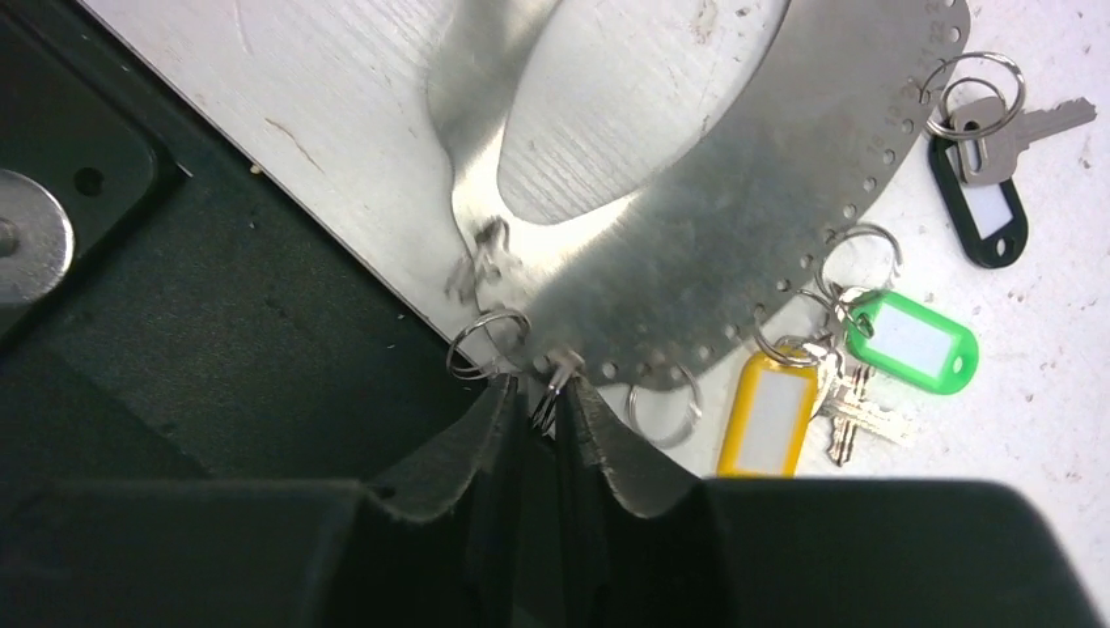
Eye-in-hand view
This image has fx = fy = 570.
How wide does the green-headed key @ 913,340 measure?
2.3 cm.
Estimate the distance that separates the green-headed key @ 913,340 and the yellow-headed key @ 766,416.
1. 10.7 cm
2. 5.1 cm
2
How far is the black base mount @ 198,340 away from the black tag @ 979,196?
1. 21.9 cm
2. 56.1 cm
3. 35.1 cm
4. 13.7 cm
1
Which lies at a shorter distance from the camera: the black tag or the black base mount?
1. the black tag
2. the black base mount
2
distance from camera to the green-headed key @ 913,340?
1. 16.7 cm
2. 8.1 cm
1
